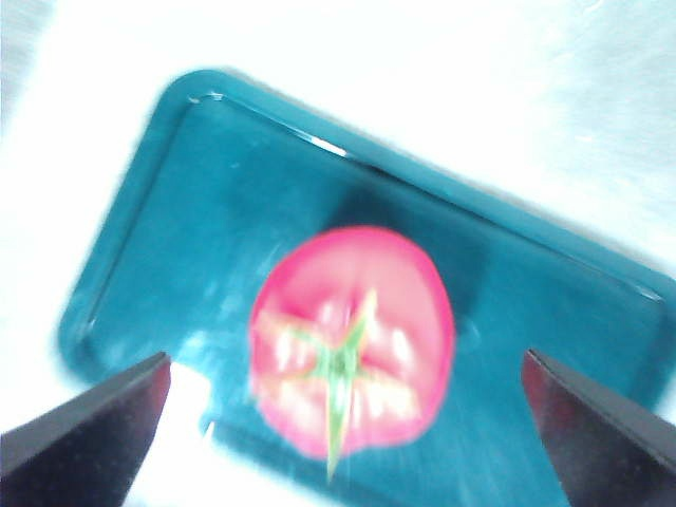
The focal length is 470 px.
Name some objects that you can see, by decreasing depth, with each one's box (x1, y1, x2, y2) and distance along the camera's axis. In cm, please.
teal plastic tray: [59, 71, 676, 507]; 21.6 cm
red tomato: [250, 226, 455, 476]; 14.7 cm

